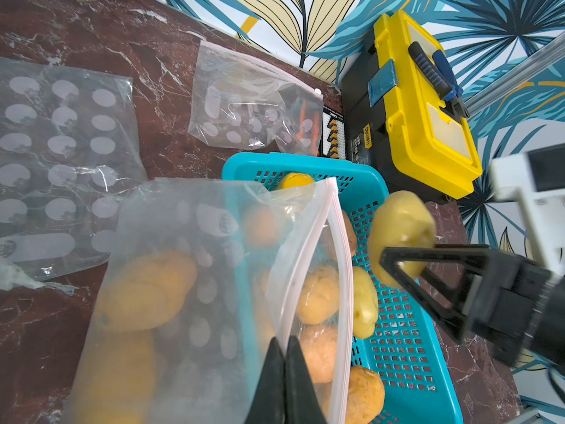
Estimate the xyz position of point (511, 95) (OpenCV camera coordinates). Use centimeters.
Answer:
(63.3, -30.1, 65.1)

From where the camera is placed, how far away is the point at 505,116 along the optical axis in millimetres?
660

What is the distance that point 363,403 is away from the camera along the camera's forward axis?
24.4 cm

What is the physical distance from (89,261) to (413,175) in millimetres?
442

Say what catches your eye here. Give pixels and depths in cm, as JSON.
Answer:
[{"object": "basket", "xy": [312, 161], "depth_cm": 31.8}]

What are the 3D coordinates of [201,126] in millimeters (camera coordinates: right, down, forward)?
(-127, -125, 371)

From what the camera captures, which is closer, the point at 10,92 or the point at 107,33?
the point at 10,92

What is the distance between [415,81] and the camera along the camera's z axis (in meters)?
0.386

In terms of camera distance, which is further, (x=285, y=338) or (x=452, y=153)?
(x=452, y=153)

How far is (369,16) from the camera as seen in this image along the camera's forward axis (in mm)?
507

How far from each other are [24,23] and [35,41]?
26mm

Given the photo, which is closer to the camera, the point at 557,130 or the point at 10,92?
the point at 10,92

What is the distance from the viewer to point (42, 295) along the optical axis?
9.24 inches

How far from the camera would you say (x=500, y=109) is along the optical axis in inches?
26.39

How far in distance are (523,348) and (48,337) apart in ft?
1.292

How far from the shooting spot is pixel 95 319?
0.239 m

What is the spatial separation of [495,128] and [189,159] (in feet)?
2.718

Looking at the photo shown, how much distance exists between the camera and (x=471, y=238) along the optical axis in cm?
68.8
